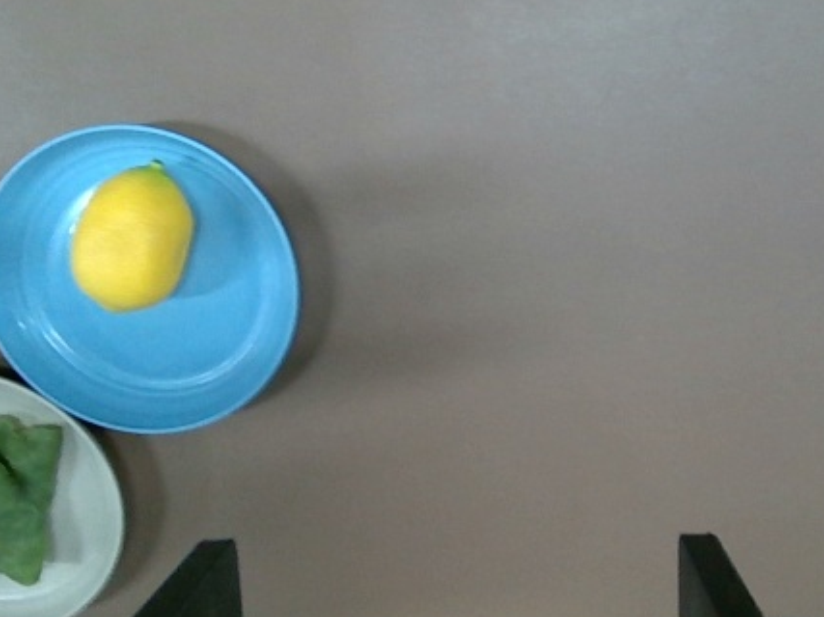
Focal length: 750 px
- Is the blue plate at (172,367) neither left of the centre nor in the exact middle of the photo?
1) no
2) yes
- 1)
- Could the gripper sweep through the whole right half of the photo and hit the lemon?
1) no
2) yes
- 1)
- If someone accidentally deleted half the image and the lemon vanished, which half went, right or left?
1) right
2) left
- 2)
